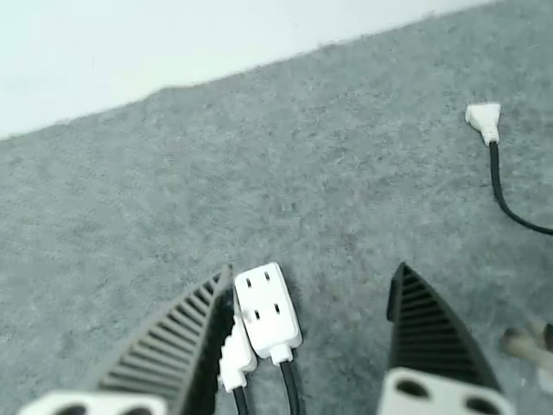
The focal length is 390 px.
- physical length of the white outlet socket: 0.056 meters
- estimated width of the white outlet socket: 0.029 meters
- the white outlet socket range from camera: 0.222 meters
